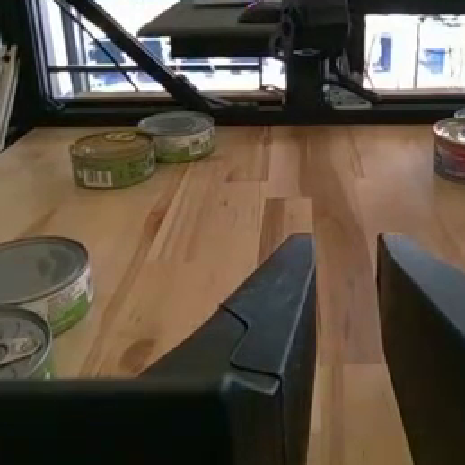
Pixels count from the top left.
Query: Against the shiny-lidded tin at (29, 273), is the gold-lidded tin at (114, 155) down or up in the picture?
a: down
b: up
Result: b
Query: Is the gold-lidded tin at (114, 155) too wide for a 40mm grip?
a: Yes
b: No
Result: a
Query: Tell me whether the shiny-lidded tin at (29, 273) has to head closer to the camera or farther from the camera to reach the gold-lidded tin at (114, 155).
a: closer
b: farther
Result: b
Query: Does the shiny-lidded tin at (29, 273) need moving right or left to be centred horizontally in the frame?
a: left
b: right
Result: b
